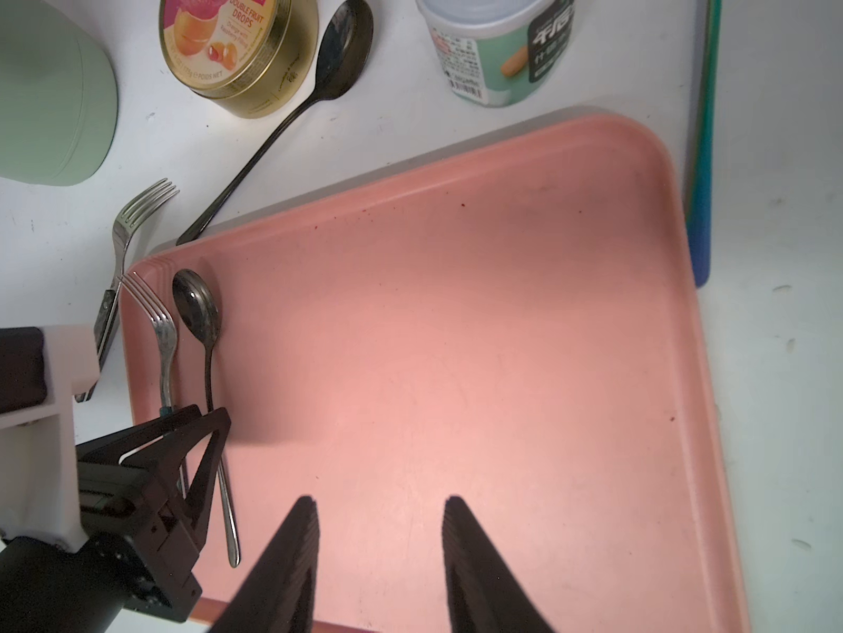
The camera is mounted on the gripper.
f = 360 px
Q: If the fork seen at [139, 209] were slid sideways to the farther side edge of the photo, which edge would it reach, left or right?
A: Right
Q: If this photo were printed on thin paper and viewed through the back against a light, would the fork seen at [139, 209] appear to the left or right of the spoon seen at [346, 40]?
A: Right
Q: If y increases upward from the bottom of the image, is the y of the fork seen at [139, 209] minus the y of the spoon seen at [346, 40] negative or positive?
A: Negative
